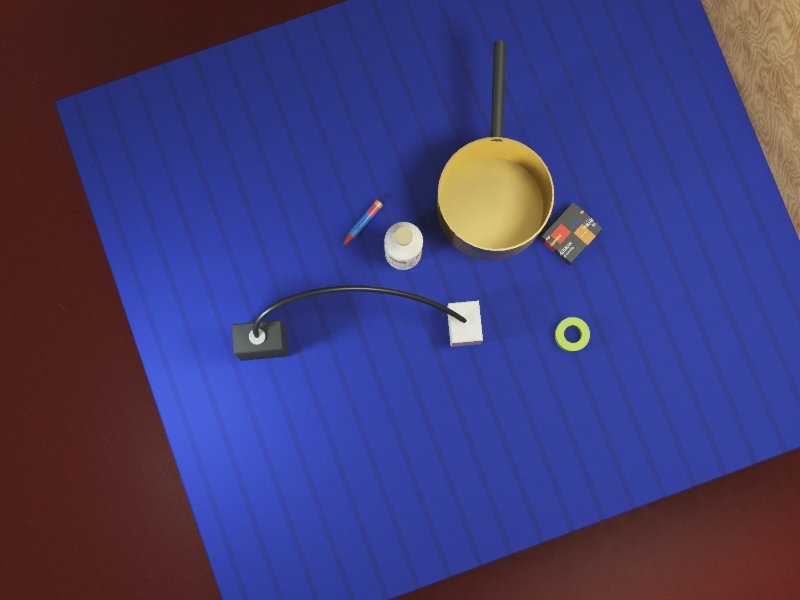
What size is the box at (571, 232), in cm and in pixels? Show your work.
True size ≈ 9.0 cm
Edge pixels: (554, 252), (587, 215)
Size in the image = √((587 − 554)² + (252 − 215)²) = 50 px
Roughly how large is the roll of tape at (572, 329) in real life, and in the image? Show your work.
True size ≈ 6.0 cm
Edge pixels: (572, 317), (572, 351)
Size in the image = 351 − 317 = 34 px
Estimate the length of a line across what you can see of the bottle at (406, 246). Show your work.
True size ≈ 6.1 cm
Edge pixels: (385, 246), (421, 246)
Size in the image = 421 − 385 = 36 px
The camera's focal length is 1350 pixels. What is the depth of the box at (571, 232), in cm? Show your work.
Depth = focal length × true size ÷ size in the image = 1350 × 9.0 ÷ 50 = 243.0 cm
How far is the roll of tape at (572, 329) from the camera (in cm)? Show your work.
Depth = focal length × true size ÷ size in the image = 1350 × 6.0 ÷ 34 = 238.2 cm
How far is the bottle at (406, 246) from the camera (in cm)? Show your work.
Depth = focal length × true size ÷ size in the image = 1350 × 6.1 ÷ 36 = 228.8 cm
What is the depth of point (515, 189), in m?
2.44
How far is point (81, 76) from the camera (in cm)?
329.7
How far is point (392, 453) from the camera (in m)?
2.38
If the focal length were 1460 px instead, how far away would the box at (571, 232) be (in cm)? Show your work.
Depth = focal length × true size ÷ size in the image = 1460 × 9.0 ÷ 50 = 262.8 cm
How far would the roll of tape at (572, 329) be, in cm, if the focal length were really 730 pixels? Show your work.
Depth = focal length × true size ÷ size in the image = 730 × 6.0 ÷ 34 = 128.8 cm
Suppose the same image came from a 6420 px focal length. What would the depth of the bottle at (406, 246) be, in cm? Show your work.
Depth = focal length × true size ÷ size in the image = 6420 × 6.1 ÷ 36 = 1087.8 cm
